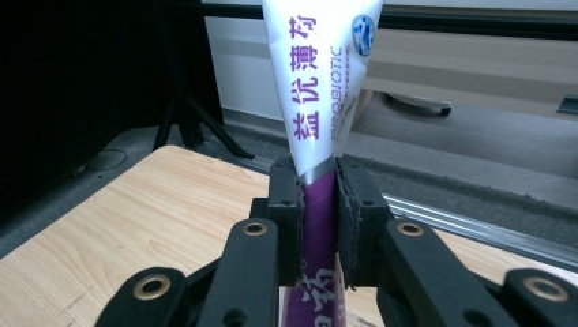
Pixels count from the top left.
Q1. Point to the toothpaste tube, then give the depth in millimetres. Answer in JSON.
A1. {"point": [321, 102], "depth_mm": 90}

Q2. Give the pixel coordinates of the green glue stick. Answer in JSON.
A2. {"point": null}

